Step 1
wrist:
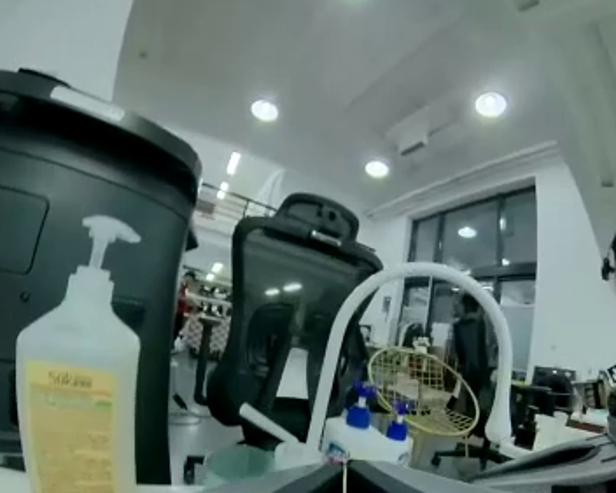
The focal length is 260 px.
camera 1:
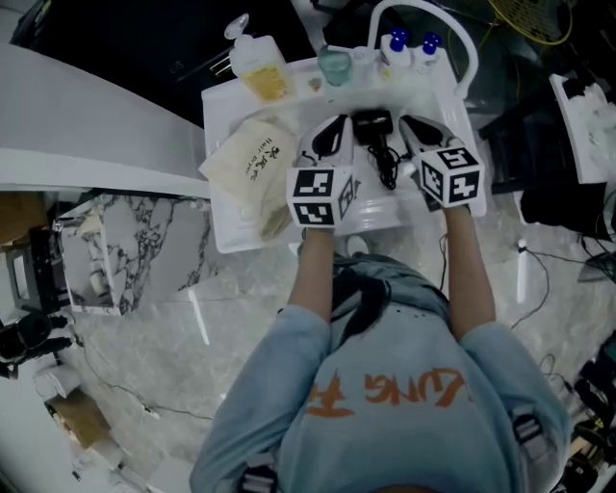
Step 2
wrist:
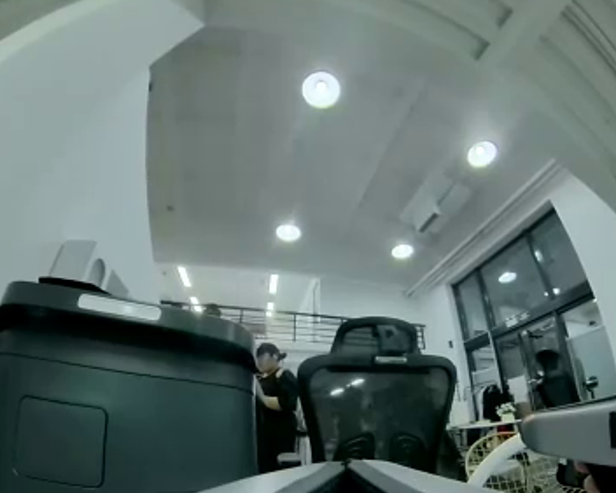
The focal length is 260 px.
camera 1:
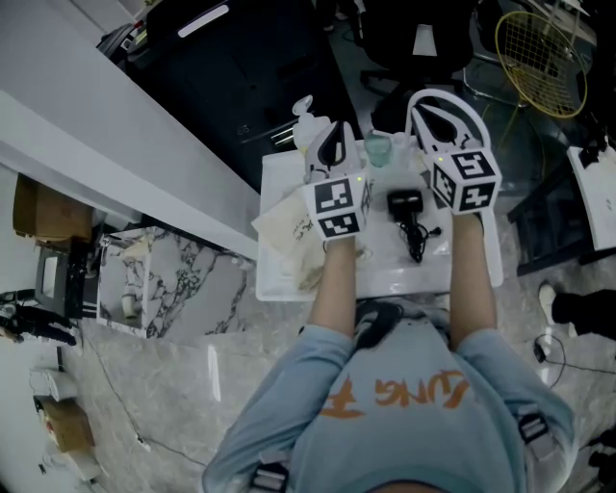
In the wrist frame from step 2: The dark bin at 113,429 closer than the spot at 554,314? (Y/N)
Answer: Y.
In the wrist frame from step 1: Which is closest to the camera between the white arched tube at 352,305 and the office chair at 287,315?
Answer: The white arched tube.
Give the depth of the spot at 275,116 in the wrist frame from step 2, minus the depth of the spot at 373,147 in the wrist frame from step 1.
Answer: -154 cm.
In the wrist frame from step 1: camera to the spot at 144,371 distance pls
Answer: 42 cm.
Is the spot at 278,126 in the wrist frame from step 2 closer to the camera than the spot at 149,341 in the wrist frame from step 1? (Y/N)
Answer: N.
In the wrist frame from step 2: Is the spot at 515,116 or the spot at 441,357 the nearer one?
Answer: The spot at 441,357.
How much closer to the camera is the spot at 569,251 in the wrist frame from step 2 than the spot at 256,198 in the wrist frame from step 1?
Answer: 288 cm.
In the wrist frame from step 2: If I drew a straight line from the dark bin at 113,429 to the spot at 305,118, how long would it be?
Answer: 474 cm.
